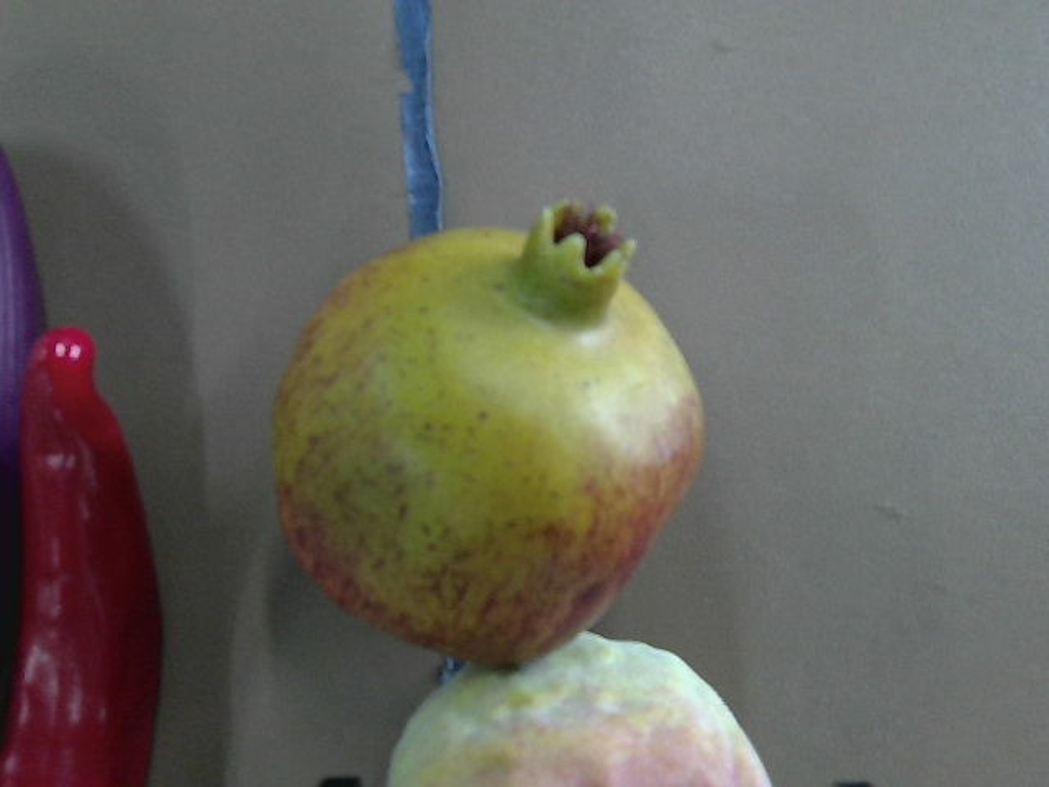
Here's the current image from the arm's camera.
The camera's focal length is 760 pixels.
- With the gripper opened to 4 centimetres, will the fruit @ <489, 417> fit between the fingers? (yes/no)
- no
